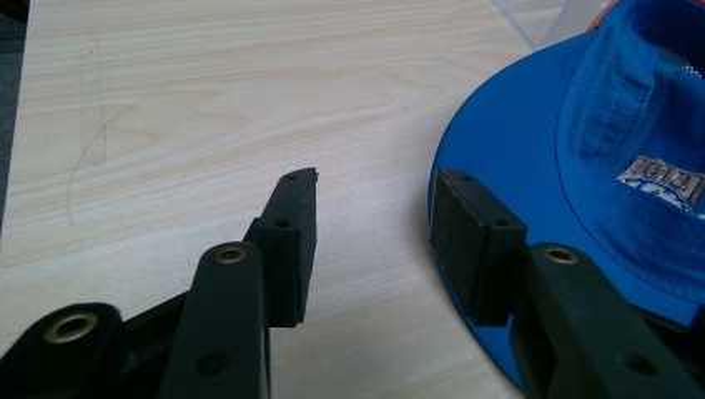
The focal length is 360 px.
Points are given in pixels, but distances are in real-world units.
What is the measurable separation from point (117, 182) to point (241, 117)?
0.202 ft

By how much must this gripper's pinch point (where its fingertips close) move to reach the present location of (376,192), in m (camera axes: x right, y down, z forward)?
(0.001, -0.005, 0.052)

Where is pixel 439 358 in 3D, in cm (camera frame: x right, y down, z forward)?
(3.2, 5.8, 13.1)

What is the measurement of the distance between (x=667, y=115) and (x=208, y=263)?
0.666ft

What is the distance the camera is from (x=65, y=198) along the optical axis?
0.482 feet

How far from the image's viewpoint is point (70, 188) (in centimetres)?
14.9

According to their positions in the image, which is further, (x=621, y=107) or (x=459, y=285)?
(x=621, y=107)

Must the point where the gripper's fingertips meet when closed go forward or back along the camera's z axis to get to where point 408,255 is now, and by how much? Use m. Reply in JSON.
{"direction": "forward", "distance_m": 0.038}

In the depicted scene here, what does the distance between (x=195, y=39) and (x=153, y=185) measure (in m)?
0.10

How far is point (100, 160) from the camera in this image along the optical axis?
15.7 cm

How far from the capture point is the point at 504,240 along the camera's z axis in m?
0.08

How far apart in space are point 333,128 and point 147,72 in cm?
10.1

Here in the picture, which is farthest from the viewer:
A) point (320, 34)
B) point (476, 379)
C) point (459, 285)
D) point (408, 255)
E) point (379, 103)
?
point (320, 34)

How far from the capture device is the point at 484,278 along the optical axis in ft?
0.27

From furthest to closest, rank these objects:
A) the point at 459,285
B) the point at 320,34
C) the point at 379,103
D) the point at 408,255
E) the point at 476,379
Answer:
1. the point at 320,34
2. the point at 379,103
3. the point at 408,255
4. the point at 476,379
5. the point at 459,285

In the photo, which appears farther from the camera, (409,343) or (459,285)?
(409,343)

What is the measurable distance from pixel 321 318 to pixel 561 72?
0.15 meters

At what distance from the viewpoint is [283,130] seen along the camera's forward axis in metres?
0.17

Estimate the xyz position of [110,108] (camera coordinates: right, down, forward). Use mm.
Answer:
(-116, -44, 171)

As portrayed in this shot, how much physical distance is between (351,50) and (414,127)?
64 mm

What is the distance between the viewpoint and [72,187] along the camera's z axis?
150mm

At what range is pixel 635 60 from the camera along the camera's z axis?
0.16 m

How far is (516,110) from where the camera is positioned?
0.15 meters

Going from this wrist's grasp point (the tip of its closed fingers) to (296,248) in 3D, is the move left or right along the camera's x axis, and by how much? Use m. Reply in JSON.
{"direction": "left", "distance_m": 0.022}

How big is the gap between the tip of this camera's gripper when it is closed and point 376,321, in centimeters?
5.0

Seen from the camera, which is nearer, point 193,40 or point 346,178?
point 346,178

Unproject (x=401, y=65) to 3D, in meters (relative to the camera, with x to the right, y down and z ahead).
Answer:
(0.028, -0.077, 0.206)
